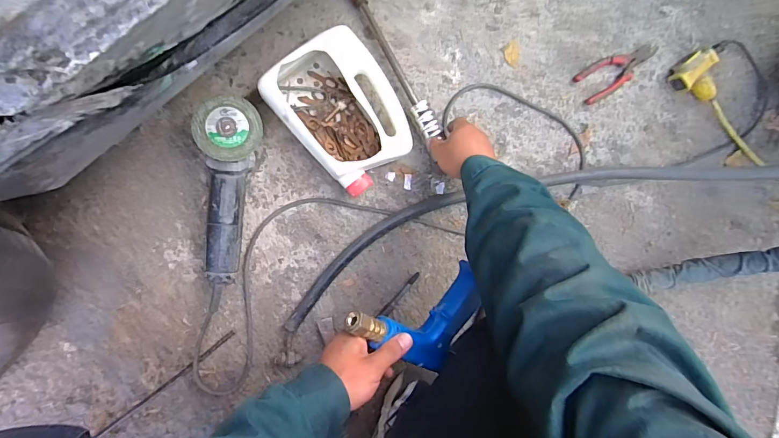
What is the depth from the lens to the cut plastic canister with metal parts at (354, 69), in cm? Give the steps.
Edges: (294, 49), (392, 161)
Real span across the line of sight ≈ 24.2 cm
Apparent span = √((392 − 294)² + (161 − 49)²) = 149 px
Focal length ≈ 410 px
Depth = focal length × real span / apparent span = 410 × 24.2 / 149 = 66.6 cm
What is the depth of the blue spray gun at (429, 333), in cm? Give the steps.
Edges: (345, 330), (472, 270)
Real span across the line of sight ≈ 18.0 cm
Apparent span = √((472 − 345)² + (330 − 270)²) = 140 px
Depth = focal length × real span / apparent span = 410 × 18.0 / 140 = 52.7 cm
